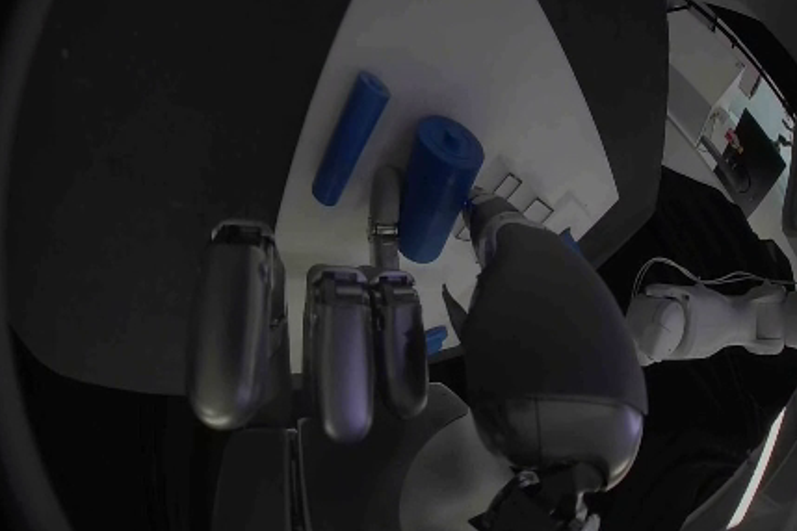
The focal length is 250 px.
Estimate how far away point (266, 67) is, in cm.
7.5
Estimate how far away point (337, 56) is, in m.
0.081
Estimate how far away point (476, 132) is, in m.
0.133
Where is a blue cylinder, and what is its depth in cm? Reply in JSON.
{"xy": [444, 162], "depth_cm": 9.8}
